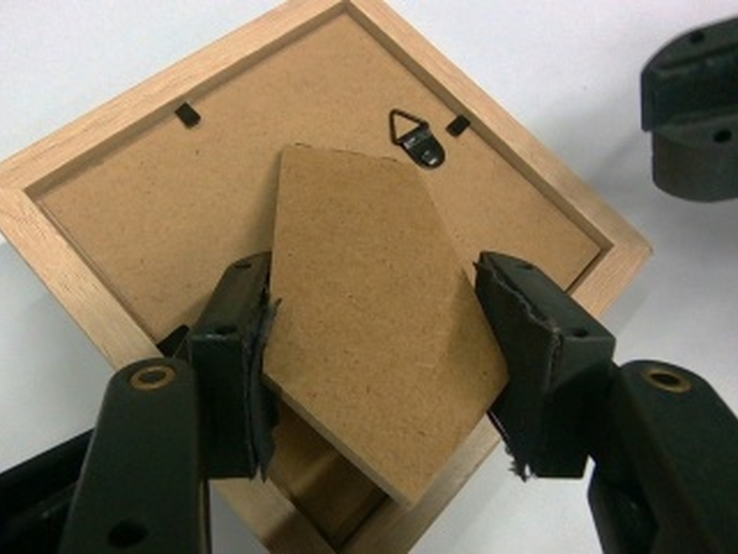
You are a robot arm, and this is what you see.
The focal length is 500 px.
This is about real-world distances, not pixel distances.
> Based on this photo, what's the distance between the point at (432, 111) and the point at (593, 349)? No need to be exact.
4 inches.
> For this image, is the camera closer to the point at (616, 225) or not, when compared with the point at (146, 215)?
No.
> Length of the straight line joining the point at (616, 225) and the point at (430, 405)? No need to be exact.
3 inches.
